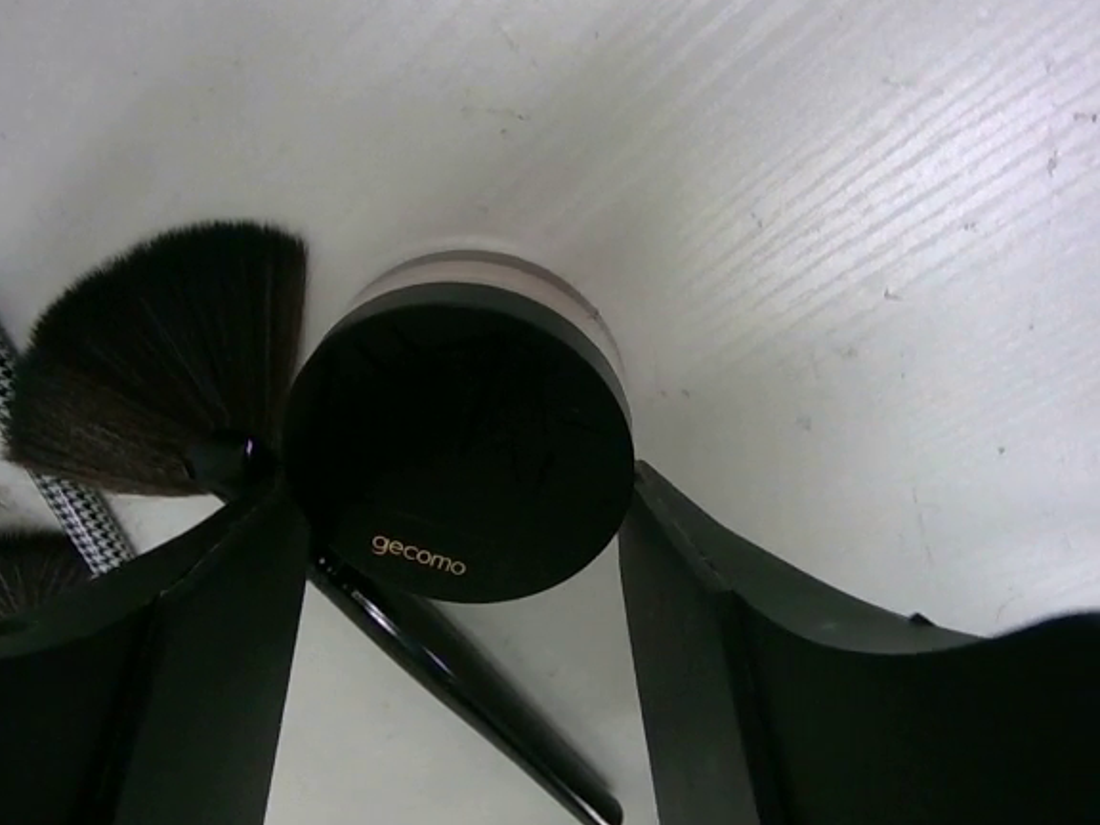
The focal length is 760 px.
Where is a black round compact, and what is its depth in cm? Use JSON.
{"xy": [461, 442], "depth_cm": 12.7}
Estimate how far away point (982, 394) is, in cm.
14.5
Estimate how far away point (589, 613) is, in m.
0.180
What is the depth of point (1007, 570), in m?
0.163
